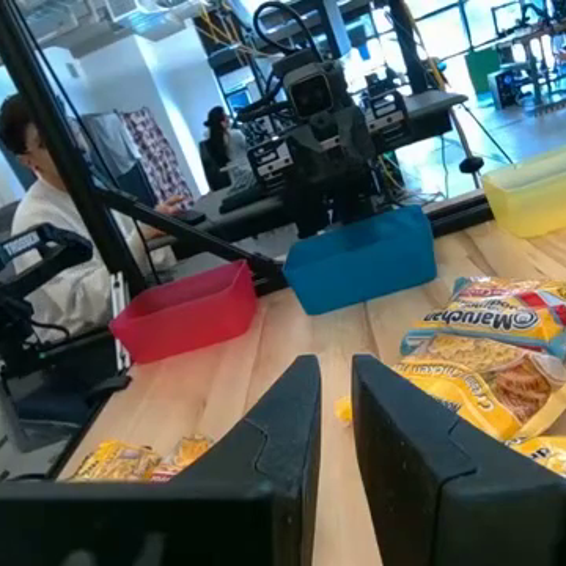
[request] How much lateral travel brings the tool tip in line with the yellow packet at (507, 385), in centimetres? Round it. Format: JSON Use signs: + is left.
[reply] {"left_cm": -12}
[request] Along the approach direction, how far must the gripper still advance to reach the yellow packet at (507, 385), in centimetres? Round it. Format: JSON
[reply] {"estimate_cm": 18}
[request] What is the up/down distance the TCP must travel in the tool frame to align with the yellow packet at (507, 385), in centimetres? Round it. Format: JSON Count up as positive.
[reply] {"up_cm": -11}
